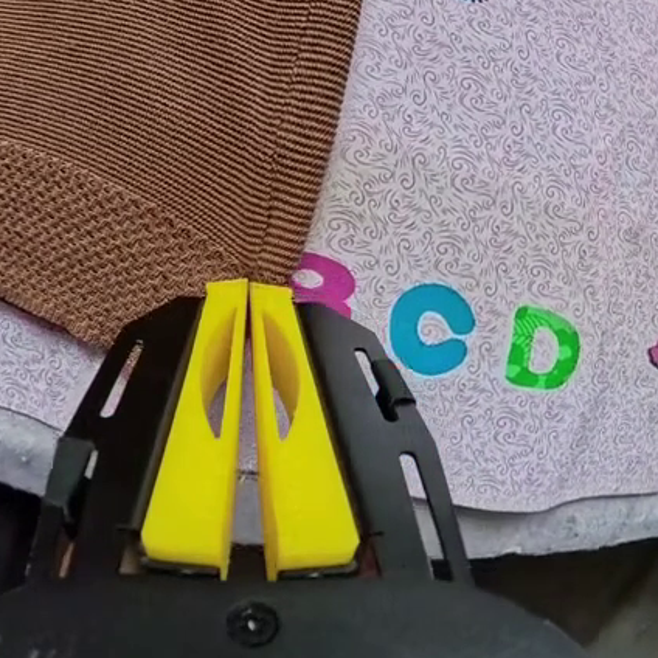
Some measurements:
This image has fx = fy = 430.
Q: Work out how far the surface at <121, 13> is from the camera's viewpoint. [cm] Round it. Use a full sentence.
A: Looking through the camera, the surface at <121, 13> is about 14 cm away.
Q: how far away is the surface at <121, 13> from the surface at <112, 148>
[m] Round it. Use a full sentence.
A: The real-world distance between the surface at <112, 148> and the surface at <121, 13> is approximately 0.06 m.
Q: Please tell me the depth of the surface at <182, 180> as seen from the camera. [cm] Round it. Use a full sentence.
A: The estimated depth of the surface at <182, 180> from the camera is 16 cm.
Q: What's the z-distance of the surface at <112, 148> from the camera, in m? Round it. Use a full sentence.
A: The distance from the camera to the surface at <112, 148> is 0.15 m.
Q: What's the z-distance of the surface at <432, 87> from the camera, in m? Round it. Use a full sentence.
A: The z-distance from the camera to the surface at <432, 87> is 0.17 m.
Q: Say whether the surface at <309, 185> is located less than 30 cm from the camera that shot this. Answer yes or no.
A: yes
